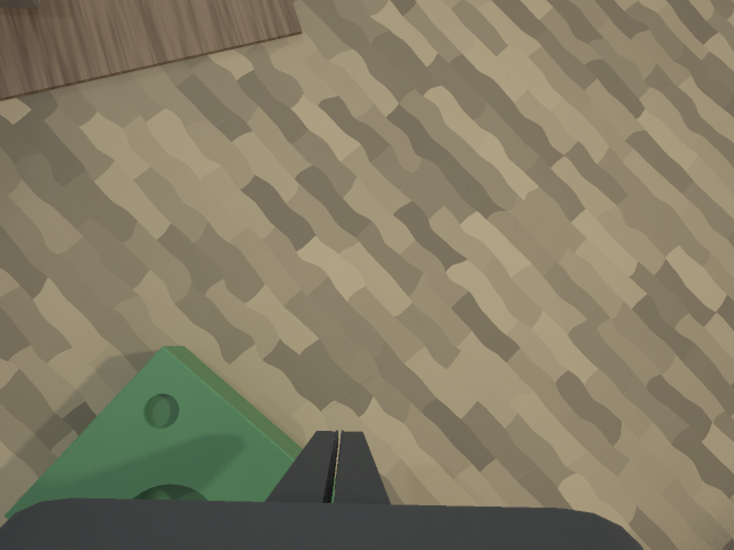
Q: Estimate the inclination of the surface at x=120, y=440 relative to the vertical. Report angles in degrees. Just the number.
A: 90
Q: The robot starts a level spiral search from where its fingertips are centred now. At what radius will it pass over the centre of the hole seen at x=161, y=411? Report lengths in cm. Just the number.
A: 6.9
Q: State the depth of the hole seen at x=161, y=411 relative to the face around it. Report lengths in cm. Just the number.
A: 0.5
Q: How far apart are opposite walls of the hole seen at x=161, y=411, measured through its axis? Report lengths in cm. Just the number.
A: 1.4
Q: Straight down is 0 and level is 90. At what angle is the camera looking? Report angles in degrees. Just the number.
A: 11
